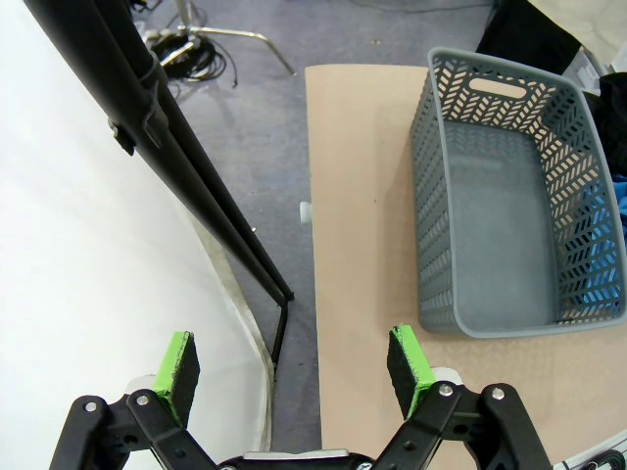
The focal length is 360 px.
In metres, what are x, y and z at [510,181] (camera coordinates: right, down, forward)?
(0.270, -0.075, 0.428)

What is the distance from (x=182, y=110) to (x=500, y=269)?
1.531m

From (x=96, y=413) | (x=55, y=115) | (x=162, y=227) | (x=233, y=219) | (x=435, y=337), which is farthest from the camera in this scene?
(x=162, y=227)

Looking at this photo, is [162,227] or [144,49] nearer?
[144,49]

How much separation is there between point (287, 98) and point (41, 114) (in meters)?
1.183

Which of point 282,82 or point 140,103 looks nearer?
point 140,103

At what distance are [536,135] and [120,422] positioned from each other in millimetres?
561

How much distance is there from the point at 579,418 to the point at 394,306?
0.324m

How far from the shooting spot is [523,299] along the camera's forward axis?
38.3 centimetres

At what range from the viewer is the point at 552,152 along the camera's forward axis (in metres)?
0.406

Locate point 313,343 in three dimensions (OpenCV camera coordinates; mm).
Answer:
(5, 382, 1236)

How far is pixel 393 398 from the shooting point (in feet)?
1.169

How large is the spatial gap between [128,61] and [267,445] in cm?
121.5

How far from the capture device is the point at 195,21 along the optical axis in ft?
5.565

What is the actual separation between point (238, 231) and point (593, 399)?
54.3 centimetres

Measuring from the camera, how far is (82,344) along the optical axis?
333 mm

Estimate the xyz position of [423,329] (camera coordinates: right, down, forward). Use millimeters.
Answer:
(125, 104, 378)

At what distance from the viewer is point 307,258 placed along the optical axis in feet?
4.288

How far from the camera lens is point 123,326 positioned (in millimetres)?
446

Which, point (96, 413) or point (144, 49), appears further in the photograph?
point (144, 49)

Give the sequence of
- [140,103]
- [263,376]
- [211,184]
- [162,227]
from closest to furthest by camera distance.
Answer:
[140,103], [211,184], [162,227], [263,376]

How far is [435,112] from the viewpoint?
1.069 ft

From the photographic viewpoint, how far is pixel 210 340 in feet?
2.586
